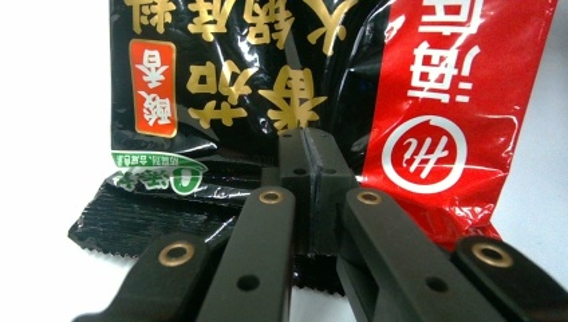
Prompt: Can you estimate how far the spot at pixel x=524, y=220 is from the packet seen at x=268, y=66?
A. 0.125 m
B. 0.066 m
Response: A. 0.125 m

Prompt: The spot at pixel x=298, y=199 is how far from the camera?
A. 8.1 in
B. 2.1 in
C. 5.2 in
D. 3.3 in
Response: D. 3.3 in

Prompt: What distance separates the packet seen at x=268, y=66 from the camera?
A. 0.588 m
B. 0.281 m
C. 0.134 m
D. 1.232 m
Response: C. 0.134 m

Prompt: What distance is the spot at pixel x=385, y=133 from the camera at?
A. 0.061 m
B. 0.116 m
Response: B. 0.116 m

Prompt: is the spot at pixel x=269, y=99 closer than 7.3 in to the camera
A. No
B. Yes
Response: B. Yes

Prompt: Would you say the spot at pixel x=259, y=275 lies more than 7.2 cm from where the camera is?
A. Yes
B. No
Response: B. No

